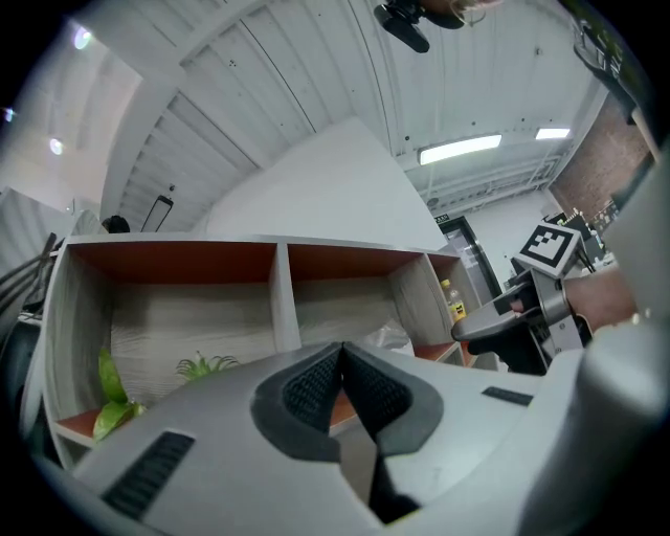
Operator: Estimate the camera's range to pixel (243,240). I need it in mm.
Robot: 159
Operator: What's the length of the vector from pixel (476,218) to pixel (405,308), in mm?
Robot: 3949
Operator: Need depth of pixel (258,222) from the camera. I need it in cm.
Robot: 115
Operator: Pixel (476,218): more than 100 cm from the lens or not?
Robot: yes
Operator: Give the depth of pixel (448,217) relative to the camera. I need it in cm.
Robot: 239
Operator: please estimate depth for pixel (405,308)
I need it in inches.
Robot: 15
